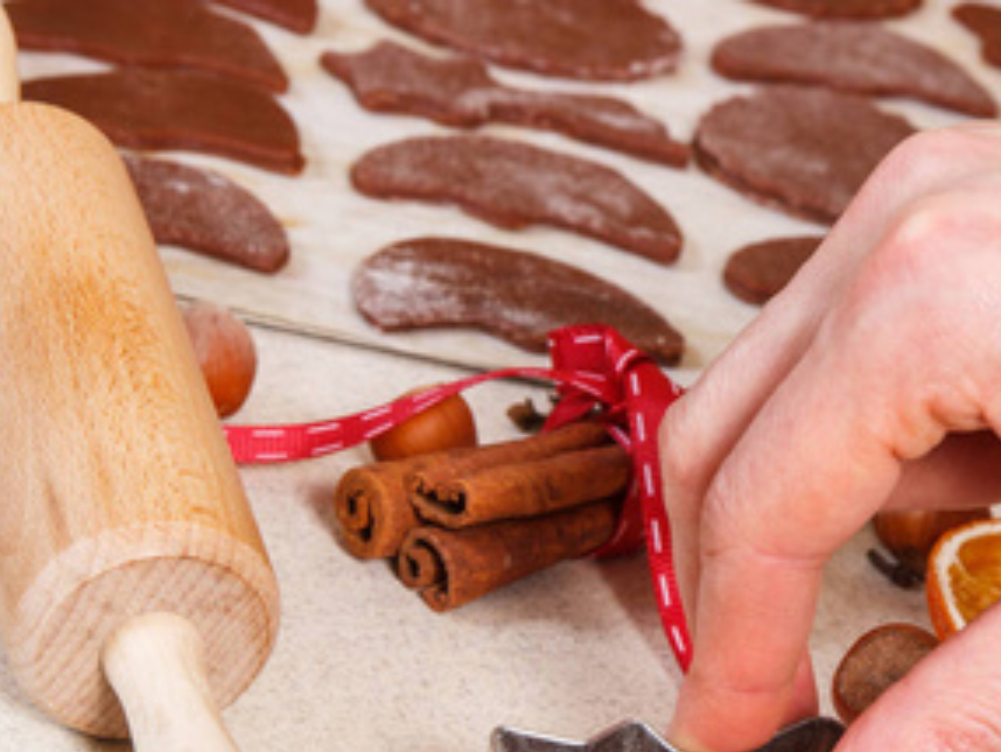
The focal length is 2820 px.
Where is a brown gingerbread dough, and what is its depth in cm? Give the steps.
Pixel: (498, 99)
Endpoints: (323, 61), (687, 148)
Size in the image = √((687 − 323)² + (148 − 61)²) = 374 px
Real size ≈ 8.8 cm
Depth = focal length × real size / size in the image = 2820 × 8.8 / 374 = 66.4 cm
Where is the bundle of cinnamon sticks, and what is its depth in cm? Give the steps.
Pixel: (484, 512)
Endpoints: (341, 540), (628, 484)
Size in the image = √((628 − 341)² + (540 − 484)²) = 292 px
Real size ≈ 5.2 cm
Depth = focal length × real size / size in the image = 2820 × 5.2 / 292 = 50.2 cm
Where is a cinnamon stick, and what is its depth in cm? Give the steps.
Pixel: (390, 484)
Endpoints: (337, 519), (600, 424)
Size in the image = √((600 − 337)² + (519 − 424)²) = 280 px
Real size ≈ 4.9 cm
Depth = focal length × real size / size in the image = 2820 × 4.9 / 280 = 49.4 cm
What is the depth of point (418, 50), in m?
0.689
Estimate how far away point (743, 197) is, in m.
0.666
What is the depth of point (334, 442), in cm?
52.8
